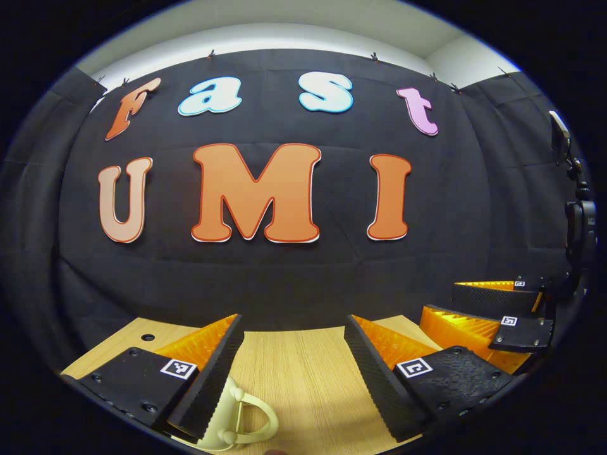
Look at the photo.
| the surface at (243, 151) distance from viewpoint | 50.8 cm |
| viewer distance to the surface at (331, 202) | 56.5 cm |
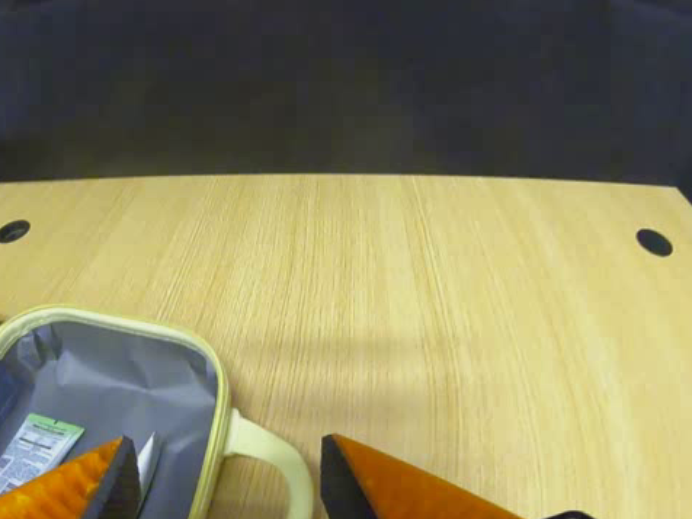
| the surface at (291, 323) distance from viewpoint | 42.3 cm |
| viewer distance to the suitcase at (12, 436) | 26.4 cm |
